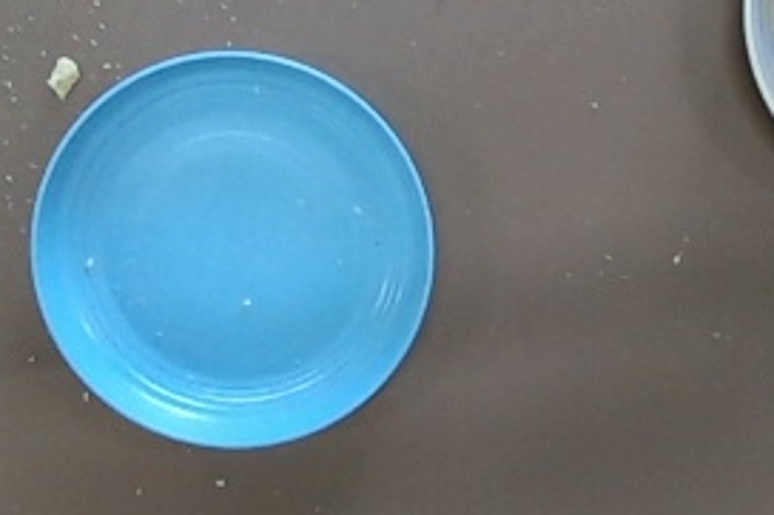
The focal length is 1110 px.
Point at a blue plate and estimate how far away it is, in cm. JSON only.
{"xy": [234, 223], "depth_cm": 55.9}
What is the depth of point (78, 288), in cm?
55.8
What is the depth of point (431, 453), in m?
0.583
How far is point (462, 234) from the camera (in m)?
0.566
